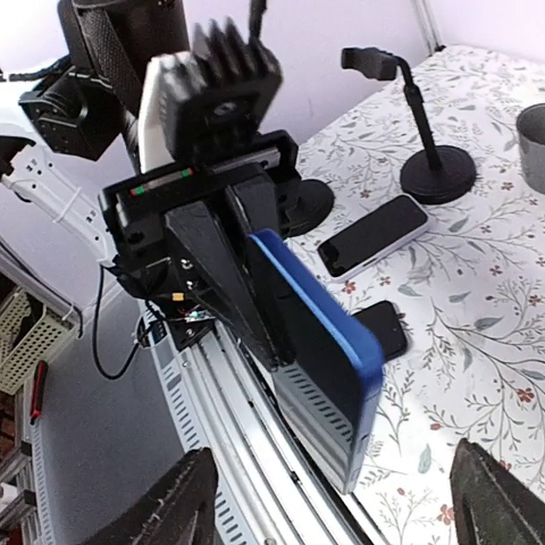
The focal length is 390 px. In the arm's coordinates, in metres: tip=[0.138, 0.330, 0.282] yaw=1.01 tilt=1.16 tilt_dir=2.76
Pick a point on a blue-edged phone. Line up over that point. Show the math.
Blue-edged phone: at (329, 385)
Spot straight below the gripper: (453, 507)
Error right in the picture ≈ -0.006 m
Error up in the picture ≈ 0.030 m
Picture right, in the arm's axes = (cos(yaw), sin(yaw)) = (cos(1.01), sin(1.01)) = (0.532, 0.847)
Picture up, in the arm's axes = (-sin(yaw), cos(yaw)) = (-0.847, 0.532)
Move = error right * picture right + error up * picture up = -0.006 * (0.532, 0.847) + 0.030 * (-0.847, 0.532) = (-0.029, 0.011) m
Goal = tip + move = (0.138, 0.330) + (-0.029, 0.011) = (0.109, 0.341) m
Length of the move = sqrt((-0.029)^2 + 0.011^2) = 0.031 m
Lined up to begin with (within 0.02 m)? 0.031 >= 0.02, so no
